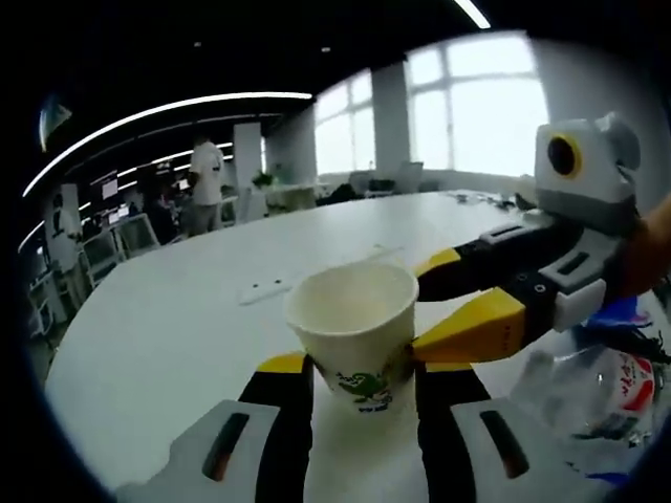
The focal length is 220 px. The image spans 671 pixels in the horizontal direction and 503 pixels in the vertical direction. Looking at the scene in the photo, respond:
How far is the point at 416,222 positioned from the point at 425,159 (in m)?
2.307

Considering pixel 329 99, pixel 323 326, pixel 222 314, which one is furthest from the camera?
pixel 329 99

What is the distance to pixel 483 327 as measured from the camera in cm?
7.3

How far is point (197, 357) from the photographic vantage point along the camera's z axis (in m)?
0.157

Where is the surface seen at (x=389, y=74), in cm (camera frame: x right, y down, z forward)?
(44.7, -259.4, 232.1)

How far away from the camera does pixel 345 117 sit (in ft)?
10.791

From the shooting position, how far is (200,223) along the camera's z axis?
2000mm

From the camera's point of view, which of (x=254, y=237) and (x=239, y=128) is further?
(x=239, y=128)

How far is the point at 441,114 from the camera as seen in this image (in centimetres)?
207.4

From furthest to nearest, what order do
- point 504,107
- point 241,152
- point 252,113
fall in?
point 241,152 > point 252,113 > point 504,107

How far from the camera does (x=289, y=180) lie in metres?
5.280

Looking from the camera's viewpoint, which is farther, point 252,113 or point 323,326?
point 252,113

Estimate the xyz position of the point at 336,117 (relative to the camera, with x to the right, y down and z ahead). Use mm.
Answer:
(-393, -2558, 3446)

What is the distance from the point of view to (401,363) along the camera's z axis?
9.4cm

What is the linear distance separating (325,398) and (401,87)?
10.765 ft

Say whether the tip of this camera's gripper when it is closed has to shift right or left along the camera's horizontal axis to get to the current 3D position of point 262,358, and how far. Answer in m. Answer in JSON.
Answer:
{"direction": "left", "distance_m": 0.080}

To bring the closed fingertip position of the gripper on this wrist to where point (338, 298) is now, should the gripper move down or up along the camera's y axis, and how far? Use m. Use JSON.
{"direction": "up", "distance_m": 0.028}

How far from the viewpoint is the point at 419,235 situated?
1.570 feet

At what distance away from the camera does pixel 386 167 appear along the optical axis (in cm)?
298.5

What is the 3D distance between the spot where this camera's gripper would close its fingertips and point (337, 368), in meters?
0.035

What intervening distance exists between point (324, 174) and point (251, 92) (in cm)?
219.8

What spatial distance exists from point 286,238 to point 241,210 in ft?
4.430

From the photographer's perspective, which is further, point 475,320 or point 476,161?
point 476,161

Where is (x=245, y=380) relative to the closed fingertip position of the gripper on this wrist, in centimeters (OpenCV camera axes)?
(-8.7, 4.7, 1.8)

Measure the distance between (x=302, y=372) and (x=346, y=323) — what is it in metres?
0.042

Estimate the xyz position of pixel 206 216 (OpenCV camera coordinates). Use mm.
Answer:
(-1693, -476, 2035)

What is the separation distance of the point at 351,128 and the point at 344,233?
3460mm
